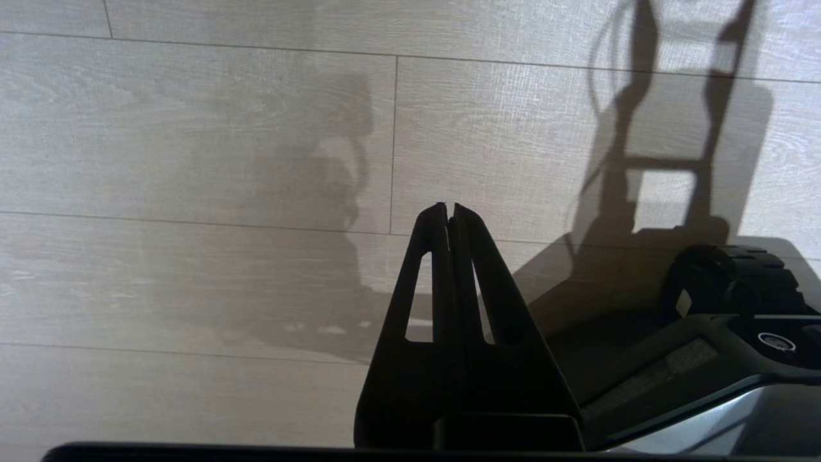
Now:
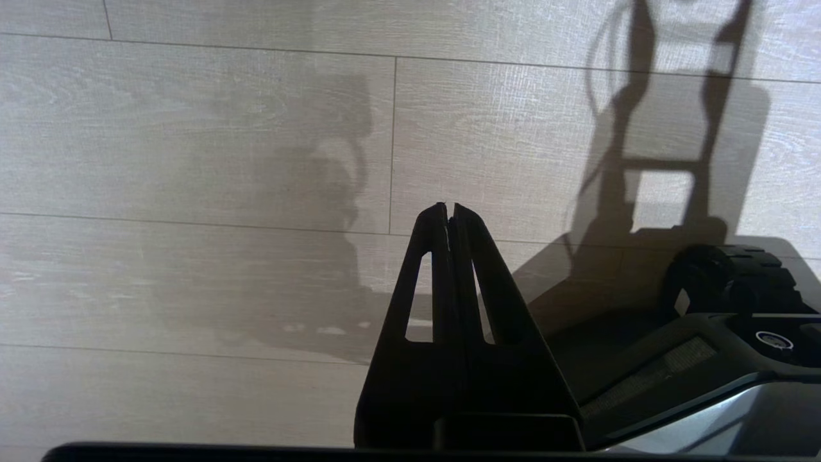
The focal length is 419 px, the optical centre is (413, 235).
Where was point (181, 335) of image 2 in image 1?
[181, 335]
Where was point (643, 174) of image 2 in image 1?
[644, 174]
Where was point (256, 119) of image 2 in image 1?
[256, 118]
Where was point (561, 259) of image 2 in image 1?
[562, 259]
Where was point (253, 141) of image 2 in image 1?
[254, 140]
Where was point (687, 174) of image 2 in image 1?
[689, 174]
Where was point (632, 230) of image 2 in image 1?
[634, 230]
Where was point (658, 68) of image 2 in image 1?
[660, 67]
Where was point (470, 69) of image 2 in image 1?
[471, 68]
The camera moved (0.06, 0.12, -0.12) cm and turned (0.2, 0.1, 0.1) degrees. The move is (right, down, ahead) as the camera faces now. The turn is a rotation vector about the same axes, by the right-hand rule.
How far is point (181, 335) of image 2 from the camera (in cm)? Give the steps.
Match in image 1: (181, 335)
Lens distortion: small
With the camera's turn undone = (181, 335) rotated by (-0.2, -0.1, -0.1) degrees = (180, 337)
Parallax in y = 337 − 335 = 2 px, too small to triangulate
Estimated depth ≈ 57.7 cm
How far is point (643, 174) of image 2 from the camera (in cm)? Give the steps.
Match in image 1: (644, 174)
Lens distortion: small
With the camera's turn undone = (644, 174) rotated by (-0.2, -0.1, -0.1) degrees = (643, 175)
Parallax in y = 175 − 174 = 1 px, too small to triangulate
Estimated depth ≈ 47.6 cm
